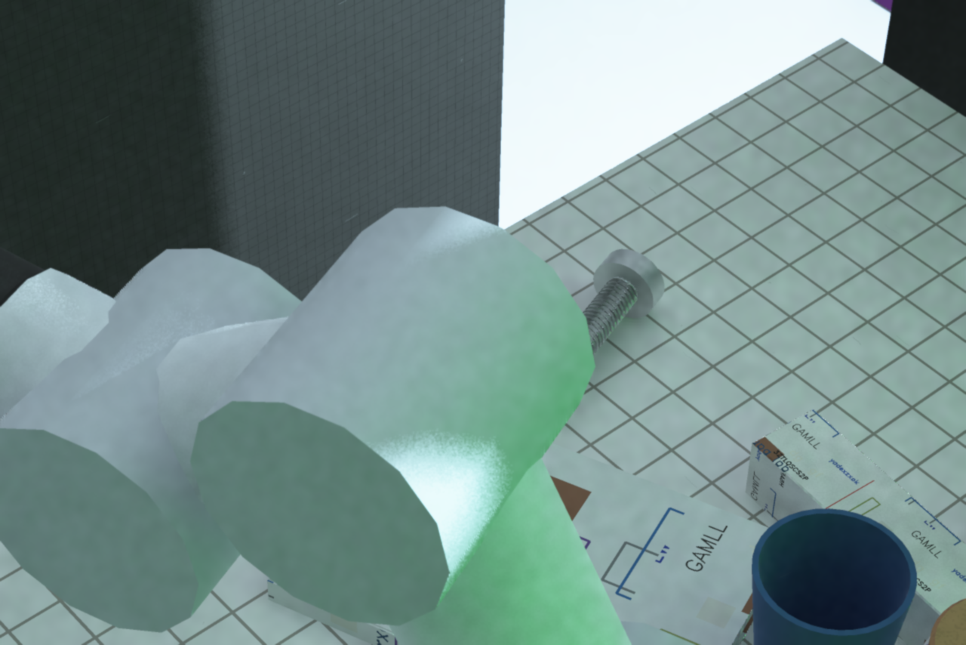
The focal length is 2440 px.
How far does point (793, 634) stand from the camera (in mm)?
1089

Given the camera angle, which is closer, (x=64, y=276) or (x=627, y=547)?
(x=64, y=276)

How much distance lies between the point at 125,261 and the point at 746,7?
1.184m

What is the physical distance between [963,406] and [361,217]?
679 millimetres

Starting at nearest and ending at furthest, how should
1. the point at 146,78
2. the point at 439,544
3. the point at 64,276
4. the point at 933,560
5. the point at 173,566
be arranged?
the point at 439,544 → the point at 173,566 → the point at 64,276 → the point at 933,560 → the point at 146,78

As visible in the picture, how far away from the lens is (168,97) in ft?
5.473

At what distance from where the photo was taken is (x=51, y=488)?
2.958 ft

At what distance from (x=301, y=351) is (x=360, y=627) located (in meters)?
0.398

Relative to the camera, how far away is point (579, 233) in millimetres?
1418

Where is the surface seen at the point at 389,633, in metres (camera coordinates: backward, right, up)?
(-1.187, -0.046, -0.151)

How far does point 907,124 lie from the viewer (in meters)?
1.494

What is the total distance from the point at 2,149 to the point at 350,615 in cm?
80.7

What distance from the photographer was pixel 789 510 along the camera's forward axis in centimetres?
124.6

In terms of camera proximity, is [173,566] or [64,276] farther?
[64,276]

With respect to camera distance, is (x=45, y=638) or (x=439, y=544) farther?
(x=45, y=638)

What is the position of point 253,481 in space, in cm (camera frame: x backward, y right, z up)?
(-83.6, -7.8, -5.4)

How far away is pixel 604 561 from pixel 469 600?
14.40 inches

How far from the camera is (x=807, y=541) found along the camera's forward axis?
1139 millimetres

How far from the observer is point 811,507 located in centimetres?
122.6

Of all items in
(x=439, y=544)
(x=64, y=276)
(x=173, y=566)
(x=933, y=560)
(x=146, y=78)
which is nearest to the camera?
(x=439, y=544)

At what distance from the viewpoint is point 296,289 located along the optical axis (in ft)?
6.178

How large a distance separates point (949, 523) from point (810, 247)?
0.712 feet

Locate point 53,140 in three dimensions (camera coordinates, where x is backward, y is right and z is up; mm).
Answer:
(-1617, -284, 121)
